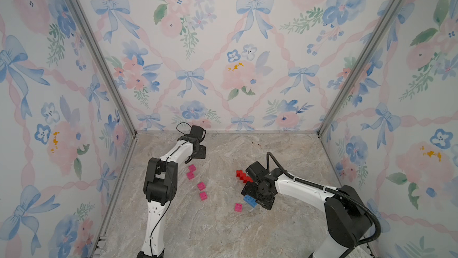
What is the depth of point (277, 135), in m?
1.22
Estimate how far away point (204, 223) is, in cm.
88.1
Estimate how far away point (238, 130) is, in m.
1.26
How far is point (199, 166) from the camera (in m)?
1.07
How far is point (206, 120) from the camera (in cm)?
119.9
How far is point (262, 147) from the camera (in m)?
1.16
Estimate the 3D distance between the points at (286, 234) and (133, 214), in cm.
69.2
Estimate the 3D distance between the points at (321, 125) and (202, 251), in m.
1.00
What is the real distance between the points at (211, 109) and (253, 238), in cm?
71.5
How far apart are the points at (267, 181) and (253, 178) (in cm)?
10.2
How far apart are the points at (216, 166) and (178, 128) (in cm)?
32.6
